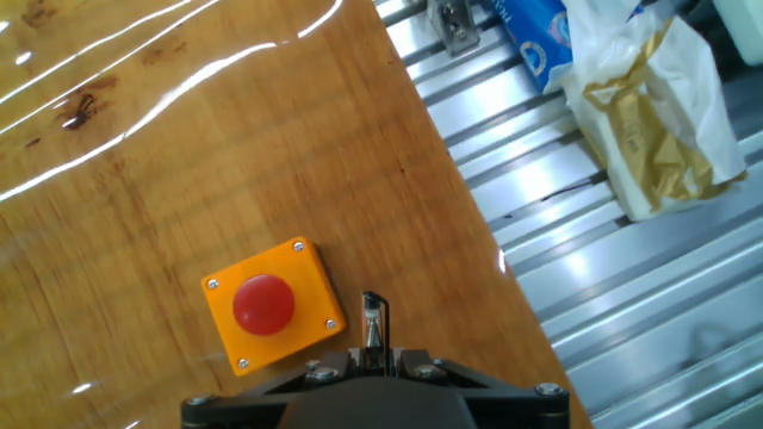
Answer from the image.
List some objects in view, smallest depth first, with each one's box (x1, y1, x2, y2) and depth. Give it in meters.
- orange box red button: [201, 237, 346, 377], 0.344 m
- white plastic bag: [563, 0, 745, 220], 0.376 m
- blue plastic package: [492, 0, 572, 92], 0.417 m

